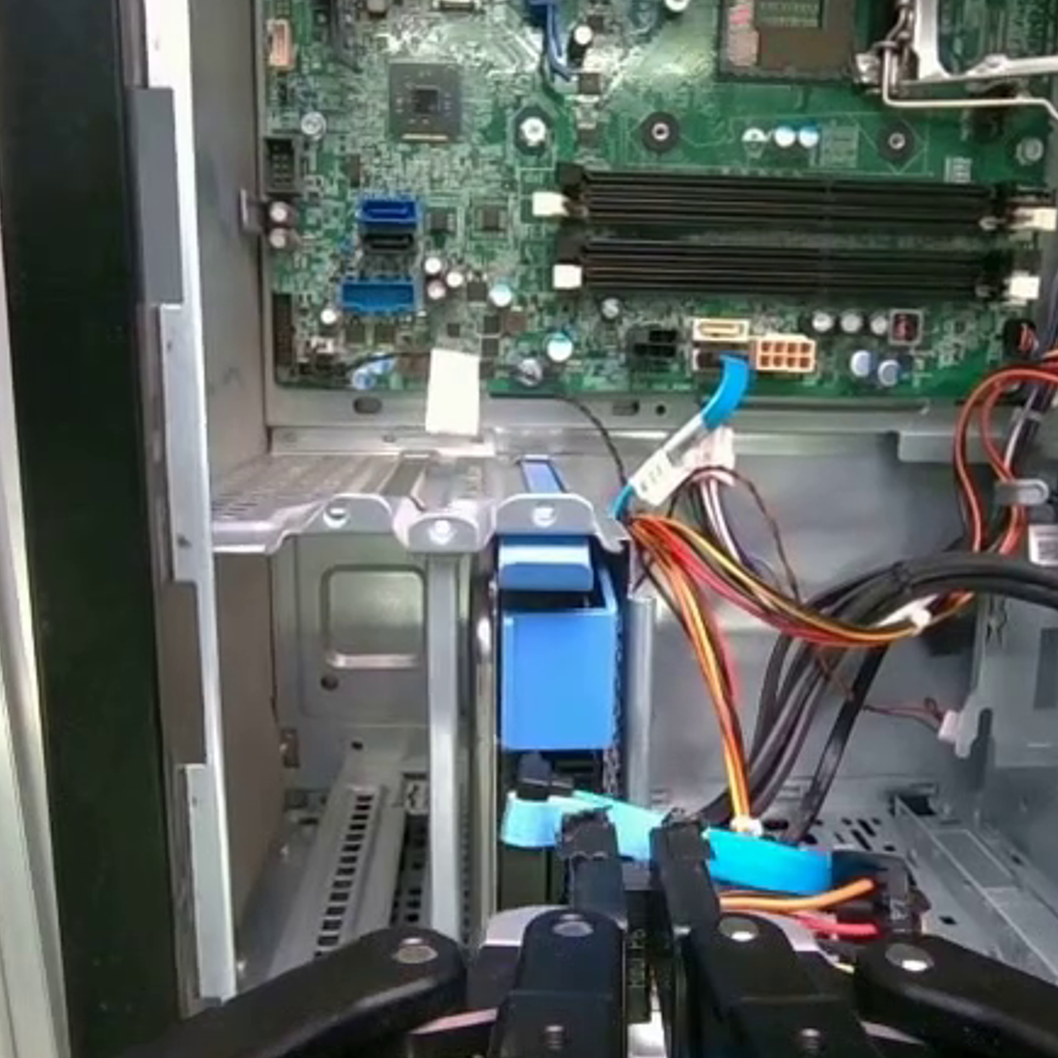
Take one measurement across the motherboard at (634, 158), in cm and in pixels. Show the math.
Physical size: about 24.8 cm
Edge pixels: (263, 158), (1044, 158)
Apparent size = 1044 - 263 = 781 px
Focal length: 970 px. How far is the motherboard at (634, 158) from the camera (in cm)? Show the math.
Distance from the camera = focal length * physical size / apparent size = 970 * 24.8 / 781 = 30.8 cm
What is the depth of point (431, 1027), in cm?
10.1
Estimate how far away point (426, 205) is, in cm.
30.1
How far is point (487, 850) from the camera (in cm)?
19.1
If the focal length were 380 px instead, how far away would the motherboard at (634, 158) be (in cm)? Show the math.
Distance from the camera = focal length * physical size / apparent size = 380 * 24.8 / 781 = 12.1 cm
